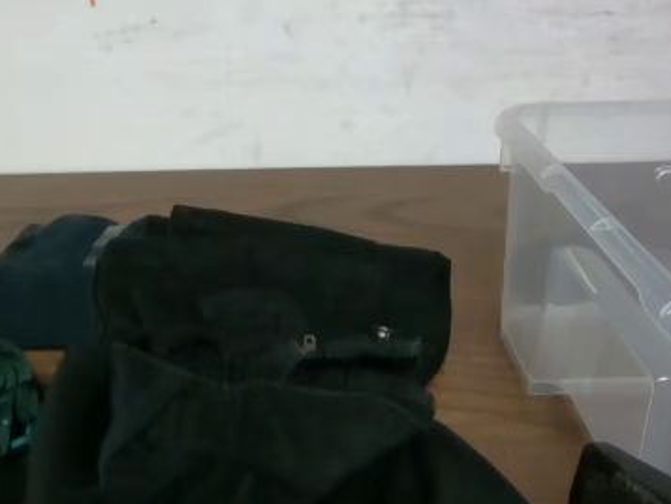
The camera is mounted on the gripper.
| the spot at pixel (645,147) or the spot at pixel (279,497) in front | the spot at pixel (279,497) |
| the spot at pixel (252,424) → the spot at pixel (645,147) length | 27.4 cm |
| range to the spot at pixel (290,362) | 29.0 cm |
| the spot at pixel (44,448) depth | 23.6 cm |
